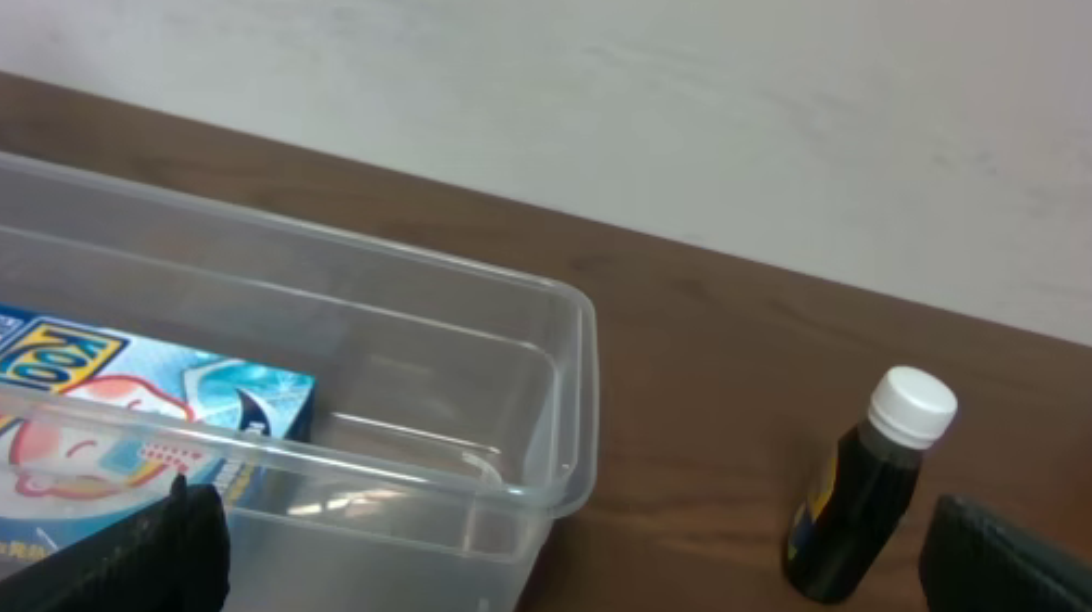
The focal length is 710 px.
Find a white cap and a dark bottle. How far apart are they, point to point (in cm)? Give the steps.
White cap: pixel (915, 400), depth ≈ 27.8 cm
Dark bottle: pixel (847, 517), depth ≈ 29.8 cm
Offset in the image plane ≈ 5.6 cm
Depth offset = 29.8 − 27.8 = 2.0 cm
Total distance = √(offset in the image plane² + depth offset²) = √(5.6² + 2.0²) = 5.9 cm
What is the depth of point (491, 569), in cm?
21.6
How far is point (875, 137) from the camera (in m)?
0.571
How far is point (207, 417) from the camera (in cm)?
27.6
